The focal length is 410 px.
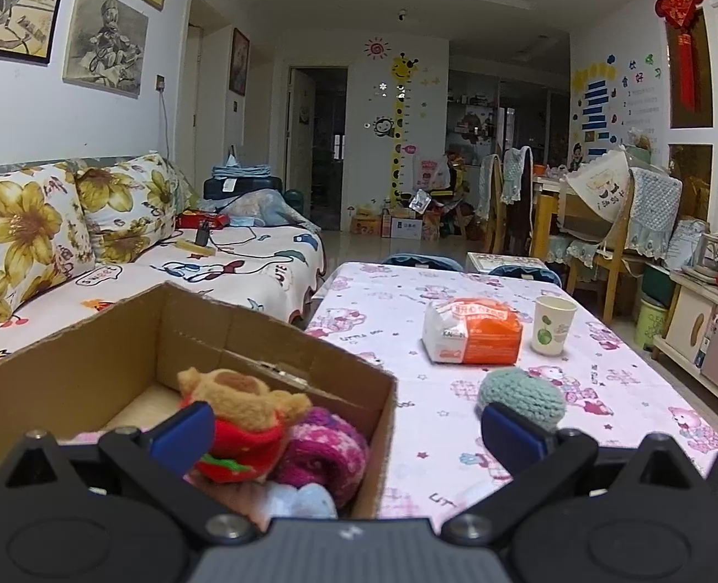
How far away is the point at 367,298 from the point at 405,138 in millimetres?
3680

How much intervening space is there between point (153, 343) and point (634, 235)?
2.04 meters

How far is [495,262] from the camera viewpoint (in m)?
1.21

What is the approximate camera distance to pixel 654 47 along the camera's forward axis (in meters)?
1.71

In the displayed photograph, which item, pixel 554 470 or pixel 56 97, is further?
pixel 56 97

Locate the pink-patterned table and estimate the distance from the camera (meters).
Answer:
[463, 452], 0.357 meters

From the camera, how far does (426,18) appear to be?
3.22 meters

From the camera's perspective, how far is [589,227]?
6.513 feet

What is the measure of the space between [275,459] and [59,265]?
39.60 inches

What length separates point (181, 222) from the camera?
1.80m

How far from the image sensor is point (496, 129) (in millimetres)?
4685

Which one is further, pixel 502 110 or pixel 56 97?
pixel 502 110

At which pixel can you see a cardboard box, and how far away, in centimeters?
(77,364), 22.0 centimeters

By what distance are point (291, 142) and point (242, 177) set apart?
2601 mm

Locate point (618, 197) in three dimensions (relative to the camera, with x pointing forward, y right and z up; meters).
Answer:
(1.686, 1.259, 0.469)

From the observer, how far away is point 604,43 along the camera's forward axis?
2.31 metres

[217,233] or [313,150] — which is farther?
[313,150]

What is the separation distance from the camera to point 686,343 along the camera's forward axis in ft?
4.40

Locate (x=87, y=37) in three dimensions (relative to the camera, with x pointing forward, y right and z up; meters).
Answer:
(1.133, -1.058, 1.023)

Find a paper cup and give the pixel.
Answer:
(552, 325)

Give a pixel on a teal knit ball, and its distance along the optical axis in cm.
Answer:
[521, 391], 37.8 cm
